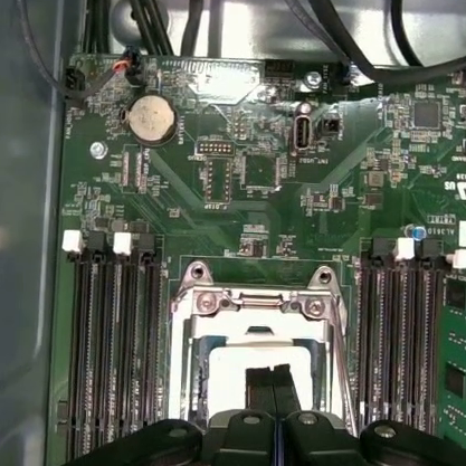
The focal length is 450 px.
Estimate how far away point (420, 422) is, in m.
0.189
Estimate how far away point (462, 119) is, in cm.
19.9
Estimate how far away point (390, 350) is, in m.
0.191
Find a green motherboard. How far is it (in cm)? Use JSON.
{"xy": [259, 186], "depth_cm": 19.7}
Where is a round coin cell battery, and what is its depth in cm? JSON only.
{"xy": [152, 119], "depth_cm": 19.2}
